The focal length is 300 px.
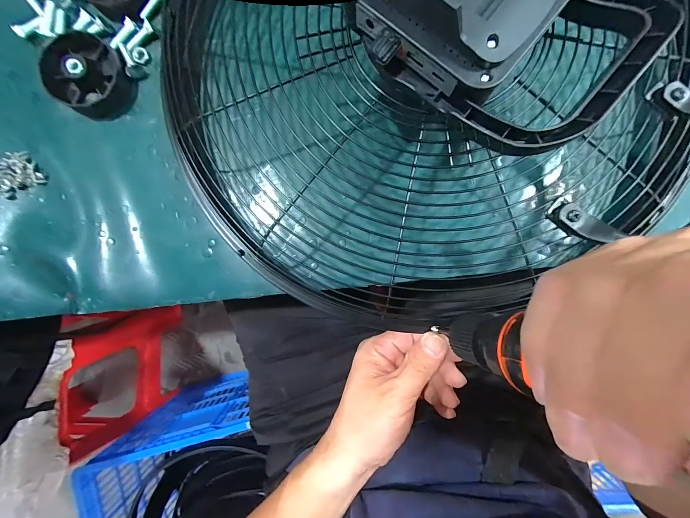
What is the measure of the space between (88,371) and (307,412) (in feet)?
3.524

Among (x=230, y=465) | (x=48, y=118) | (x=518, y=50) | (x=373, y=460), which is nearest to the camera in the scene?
(x=518, y=50)

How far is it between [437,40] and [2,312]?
1.424ft

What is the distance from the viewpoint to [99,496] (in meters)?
0.657

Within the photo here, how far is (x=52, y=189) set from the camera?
295 millimetres

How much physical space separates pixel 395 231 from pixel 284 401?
0.837 ft

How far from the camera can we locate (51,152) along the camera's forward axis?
304 millimetres

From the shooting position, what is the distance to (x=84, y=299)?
0.283 m

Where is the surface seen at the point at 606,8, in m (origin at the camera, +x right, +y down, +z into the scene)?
(0.154, -0.147, 0.176)

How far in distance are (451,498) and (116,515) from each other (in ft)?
2.777

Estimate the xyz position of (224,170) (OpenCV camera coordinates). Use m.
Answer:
(-0.111, -0.081, 0.275)

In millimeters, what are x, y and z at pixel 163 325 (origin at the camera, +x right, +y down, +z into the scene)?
(-555, 205, 920)

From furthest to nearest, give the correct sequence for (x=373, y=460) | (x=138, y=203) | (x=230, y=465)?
(x=230, y=465) > (x=138, y=203) > (x=373, y=460)

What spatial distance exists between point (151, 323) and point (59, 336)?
0.287 meters

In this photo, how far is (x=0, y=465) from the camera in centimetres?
53.7

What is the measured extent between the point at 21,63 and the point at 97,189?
14.8cm

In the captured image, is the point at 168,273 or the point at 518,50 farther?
the point at 168,273

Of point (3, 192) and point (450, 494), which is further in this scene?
point (3, 192)

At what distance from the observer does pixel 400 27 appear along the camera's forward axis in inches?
7.02

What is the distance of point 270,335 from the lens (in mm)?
390

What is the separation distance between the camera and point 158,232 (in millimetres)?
281

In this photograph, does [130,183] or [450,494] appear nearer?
[450,494]

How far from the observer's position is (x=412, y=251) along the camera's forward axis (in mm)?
282
